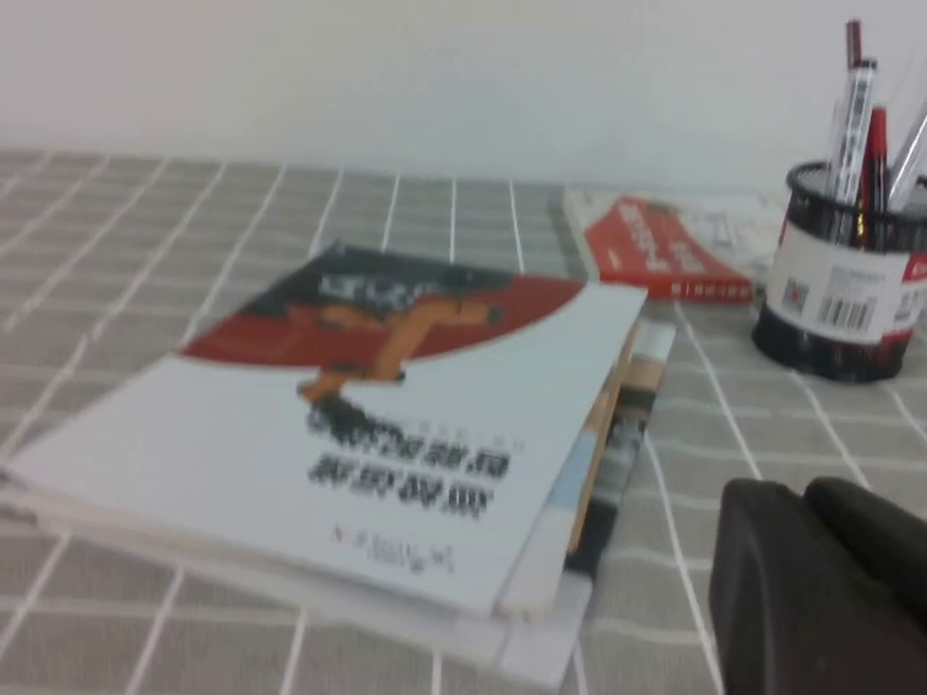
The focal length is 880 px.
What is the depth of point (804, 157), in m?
0.743
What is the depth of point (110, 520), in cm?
33.9
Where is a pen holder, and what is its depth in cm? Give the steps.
Location: (848, 275)
Edges: (825, 377), (862, 208)
Apparent size = sqrt((862 - 825)**2 + (377 - 208)**2) = 173 px
Actual size ~ 9.3 cm
Depth = focal length * actual size / apparent size = 880 * 9.3 / 173 = 47.3 cm
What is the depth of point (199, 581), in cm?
32.6
